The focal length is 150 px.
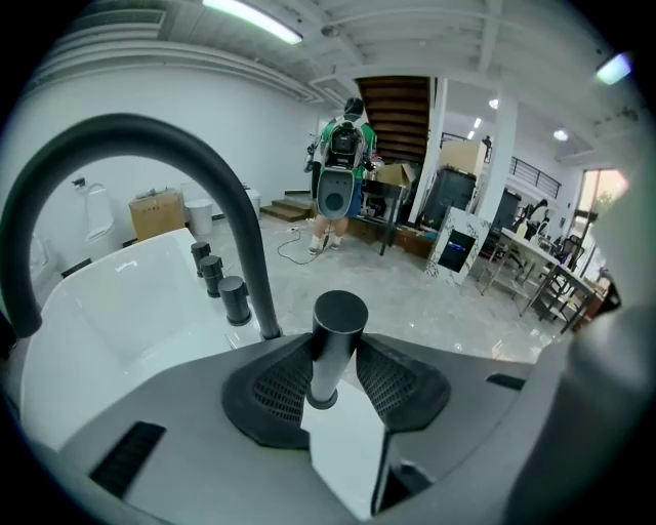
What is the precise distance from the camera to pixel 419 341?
0.886m

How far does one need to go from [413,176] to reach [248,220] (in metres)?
2.486

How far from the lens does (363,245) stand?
2102 millimetres

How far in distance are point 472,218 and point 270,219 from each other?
2.846 meters

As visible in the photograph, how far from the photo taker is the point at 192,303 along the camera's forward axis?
26.9 centimetres

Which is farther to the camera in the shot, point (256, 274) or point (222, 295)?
point (222, 295)

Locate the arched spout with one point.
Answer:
[154, 143]

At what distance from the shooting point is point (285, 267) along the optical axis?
1.424m

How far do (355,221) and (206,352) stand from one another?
2.379m

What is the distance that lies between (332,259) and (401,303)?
2.675 feet

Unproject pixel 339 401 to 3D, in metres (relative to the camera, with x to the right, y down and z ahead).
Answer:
(0.010, 0.196, 0.171)

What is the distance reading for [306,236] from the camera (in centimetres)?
211.6

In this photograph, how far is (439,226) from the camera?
6.456 feet

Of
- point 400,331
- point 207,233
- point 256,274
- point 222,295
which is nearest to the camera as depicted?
point 256,274

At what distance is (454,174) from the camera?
63.62 inches

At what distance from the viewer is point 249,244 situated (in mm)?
114

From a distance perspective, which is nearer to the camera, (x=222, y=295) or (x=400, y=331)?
(x=222, y=295)

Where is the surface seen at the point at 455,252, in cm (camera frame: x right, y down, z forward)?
(134.8, -9.1, 143.1)
